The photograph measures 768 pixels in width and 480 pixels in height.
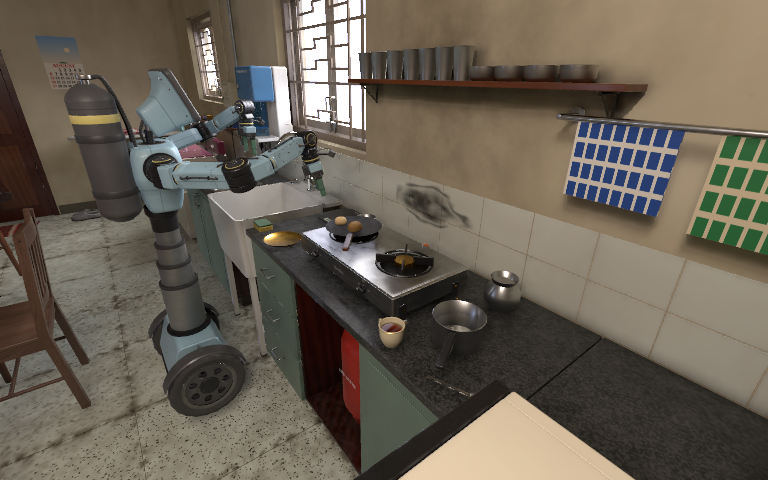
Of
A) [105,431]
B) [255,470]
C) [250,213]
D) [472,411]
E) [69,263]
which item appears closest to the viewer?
[472,411]

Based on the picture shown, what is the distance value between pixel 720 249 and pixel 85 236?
4745 mm

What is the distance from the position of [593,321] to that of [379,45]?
1.335 m

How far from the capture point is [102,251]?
340.3 cm

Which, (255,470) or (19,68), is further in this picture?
(19,68)

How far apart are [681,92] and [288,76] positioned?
2.196 m

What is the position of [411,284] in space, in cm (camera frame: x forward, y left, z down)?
(115.0, -8.6, 13.9)

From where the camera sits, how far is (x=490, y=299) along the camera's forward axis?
116.2 centimetres

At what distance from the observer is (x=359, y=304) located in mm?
1213

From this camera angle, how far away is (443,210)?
148.8 cm

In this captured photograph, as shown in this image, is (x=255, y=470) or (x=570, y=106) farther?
(x=255, y=470)

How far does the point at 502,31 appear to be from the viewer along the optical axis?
43.72 inches

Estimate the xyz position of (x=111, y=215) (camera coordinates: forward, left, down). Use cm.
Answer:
(137.0, 101.5, -9.1)

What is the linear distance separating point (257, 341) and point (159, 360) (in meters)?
0.537

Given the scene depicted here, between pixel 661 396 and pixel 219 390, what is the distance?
1.775m

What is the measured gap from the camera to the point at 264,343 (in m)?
2.133

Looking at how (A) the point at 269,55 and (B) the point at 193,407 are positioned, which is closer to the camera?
(B) the point at 193,407

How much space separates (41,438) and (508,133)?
2347mm

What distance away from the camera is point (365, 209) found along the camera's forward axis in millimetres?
1955

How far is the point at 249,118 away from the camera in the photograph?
1805mm

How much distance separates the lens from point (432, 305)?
121.4 centimetres

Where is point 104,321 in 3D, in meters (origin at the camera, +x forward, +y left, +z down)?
(2.442, 1.856, 0.541)

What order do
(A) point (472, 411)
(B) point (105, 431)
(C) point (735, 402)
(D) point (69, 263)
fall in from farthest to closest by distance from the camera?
(D) point (69, 263) → (B) point (105, 431) → (C) point (735, 402) → (A) point (472, 411)
